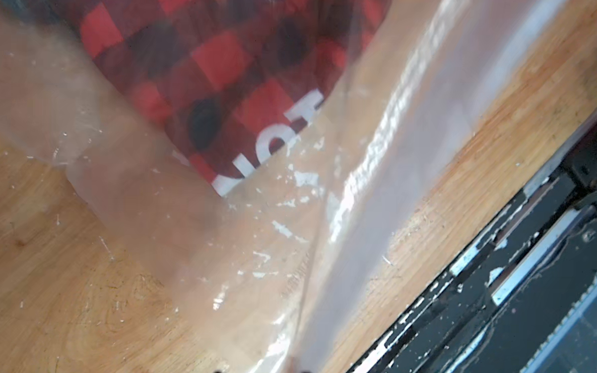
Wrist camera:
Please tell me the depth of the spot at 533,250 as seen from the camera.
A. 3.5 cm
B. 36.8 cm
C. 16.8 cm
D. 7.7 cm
B. 36.8 cm
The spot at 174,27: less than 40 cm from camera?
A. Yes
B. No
A. Yes
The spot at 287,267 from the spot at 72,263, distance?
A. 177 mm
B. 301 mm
A. 177 mm
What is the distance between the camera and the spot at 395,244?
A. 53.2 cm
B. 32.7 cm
B. 32.7 cm
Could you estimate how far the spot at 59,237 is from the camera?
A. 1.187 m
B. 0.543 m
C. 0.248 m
C. 0.248 m
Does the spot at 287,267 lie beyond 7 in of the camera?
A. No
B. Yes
B. Yes
